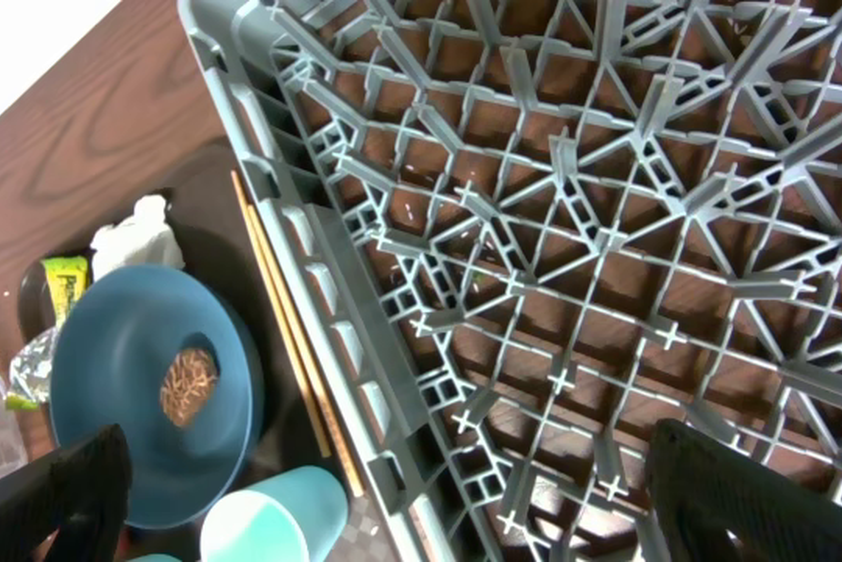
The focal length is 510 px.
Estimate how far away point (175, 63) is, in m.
0.452
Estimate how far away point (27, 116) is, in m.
0.522
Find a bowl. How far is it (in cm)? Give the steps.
Location: (147, 314)
Edges: (80, 300), (233, 478)
Size in the image = √((233 − 80)² + (478 − 300)²) = 235 px
Real size ≈ 19.4 cm
Distance = focal length × real size / size in the image = 510 × 19.4 / 235 = 42.1 cm
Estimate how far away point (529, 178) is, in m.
0.329
